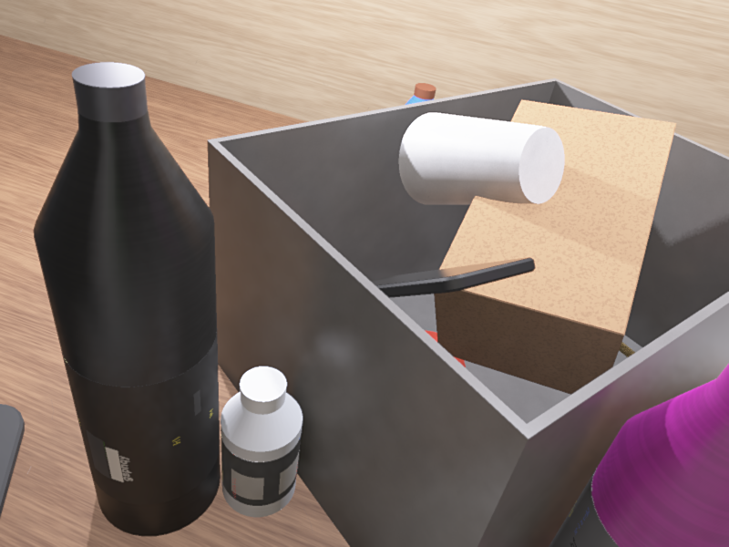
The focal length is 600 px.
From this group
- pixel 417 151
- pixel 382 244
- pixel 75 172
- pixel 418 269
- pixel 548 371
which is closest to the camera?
pixel 75 172

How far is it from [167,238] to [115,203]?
0.028 metres

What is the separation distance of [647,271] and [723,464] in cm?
39.6

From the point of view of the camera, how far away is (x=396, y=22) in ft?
3.451

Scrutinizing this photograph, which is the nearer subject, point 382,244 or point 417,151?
point 417,151

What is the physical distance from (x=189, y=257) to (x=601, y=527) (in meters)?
0.248

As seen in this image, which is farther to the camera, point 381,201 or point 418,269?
point 418,269

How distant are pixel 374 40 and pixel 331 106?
15.9 cm

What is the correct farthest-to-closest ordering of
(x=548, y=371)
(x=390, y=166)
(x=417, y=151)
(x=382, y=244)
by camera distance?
(x=382, y=244) > (x=390, y=166) > (x=417, y=151) > (x=548, y=371)

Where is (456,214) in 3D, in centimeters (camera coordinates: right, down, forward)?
(10.1, -6.5, 66.4)

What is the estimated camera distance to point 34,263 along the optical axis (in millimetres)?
632

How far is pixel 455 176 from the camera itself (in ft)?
1.541

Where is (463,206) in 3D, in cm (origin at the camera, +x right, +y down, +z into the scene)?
(10.9, -7.4, 66.4)

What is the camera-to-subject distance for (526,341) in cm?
42.9

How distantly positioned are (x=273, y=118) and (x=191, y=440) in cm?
71.7

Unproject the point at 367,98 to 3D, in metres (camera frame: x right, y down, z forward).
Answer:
(0.006, -0.332, 1.148)

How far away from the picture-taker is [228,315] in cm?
49.6

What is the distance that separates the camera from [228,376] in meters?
0.541

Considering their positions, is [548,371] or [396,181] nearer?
[548,371]

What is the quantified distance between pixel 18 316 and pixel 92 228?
36.1 centimetres

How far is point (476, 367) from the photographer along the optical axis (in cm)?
59.1

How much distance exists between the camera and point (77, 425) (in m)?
0.484

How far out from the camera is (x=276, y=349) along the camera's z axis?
0.436 metres
